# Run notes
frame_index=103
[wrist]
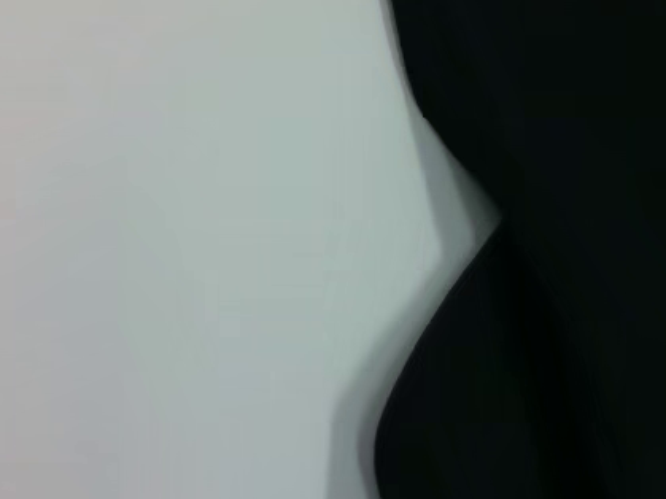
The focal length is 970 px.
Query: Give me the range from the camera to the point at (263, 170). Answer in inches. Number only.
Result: 10.8
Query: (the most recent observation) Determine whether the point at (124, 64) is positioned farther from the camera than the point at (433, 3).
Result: nope
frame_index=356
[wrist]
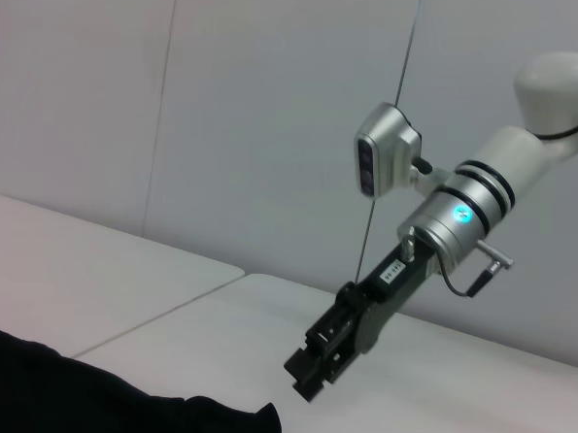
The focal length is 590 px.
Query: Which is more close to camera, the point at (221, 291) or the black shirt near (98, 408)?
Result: black shirt near (98, 408)
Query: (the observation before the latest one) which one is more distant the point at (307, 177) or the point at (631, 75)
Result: point at (631, 75)
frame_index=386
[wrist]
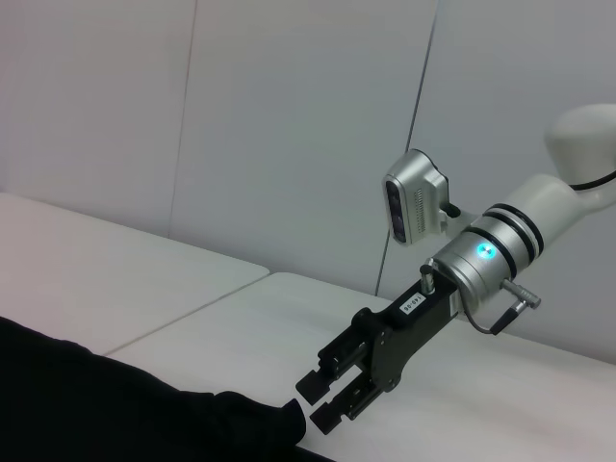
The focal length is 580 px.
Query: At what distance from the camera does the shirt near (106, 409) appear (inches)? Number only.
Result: 18.5
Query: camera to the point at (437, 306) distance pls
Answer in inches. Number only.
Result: 17.9
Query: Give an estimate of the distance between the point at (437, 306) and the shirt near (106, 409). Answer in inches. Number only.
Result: 10.8
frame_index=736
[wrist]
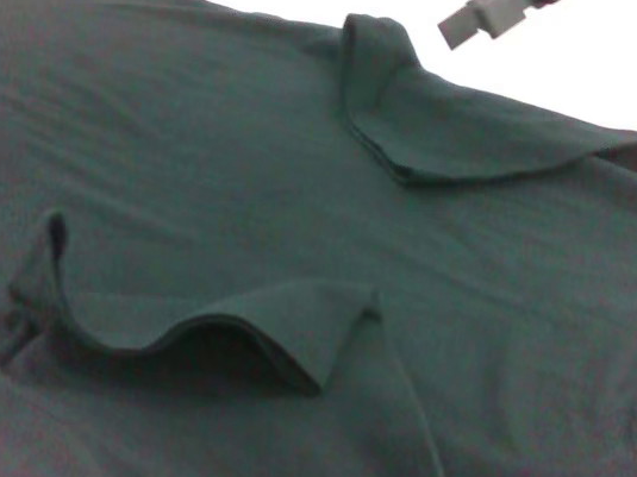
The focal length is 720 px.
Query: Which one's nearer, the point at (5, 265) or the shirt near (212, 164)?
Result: point at (5, 265)
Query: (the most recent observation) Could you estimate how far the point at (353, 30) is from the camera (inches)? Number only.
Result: 20.4
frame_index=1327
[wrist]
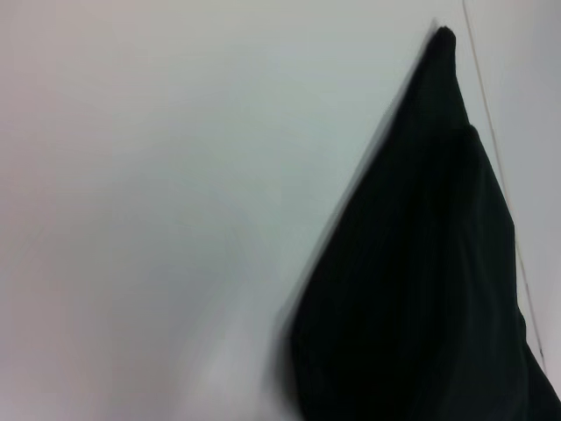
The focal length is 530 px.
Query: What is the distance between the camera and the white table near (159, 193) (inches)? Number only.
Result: 5.5
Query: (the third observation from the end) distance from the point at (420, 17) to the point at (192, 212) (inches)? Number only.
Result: 18.7
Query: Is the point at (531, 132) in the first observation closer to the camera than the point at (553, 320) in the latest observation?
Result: yep
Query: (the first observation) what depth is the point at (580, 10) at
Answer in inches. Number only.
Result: 13.7
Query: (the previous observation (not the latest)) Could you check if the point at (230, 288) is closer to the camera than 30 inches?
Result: yep
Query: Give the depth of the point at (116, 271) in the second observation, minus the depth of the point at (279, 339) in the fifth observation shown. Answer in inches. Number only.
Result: 24.7
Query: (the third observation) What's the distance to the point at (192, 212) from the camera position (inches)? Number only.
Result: 39.5
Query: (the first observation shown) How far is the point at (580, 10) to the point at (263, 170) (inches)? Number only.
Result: 5.6
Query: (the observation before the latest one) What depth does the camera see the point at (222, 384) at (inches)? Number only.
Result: 11.5
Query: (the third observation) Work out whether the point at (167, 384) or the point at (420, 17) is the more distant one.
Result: point at (420, 17)
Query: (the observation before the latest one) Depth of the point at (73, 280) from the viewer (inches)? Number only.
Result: 13.5
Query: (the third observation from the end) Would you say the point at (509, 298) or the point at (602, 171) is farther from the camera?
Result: point at (509, 298)
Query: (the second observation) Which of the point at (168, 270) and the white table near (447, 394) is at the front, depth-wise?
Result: white table near (447, 394)
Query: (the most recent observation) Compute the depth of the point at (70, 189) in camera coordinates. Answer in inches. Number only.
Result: 4.7
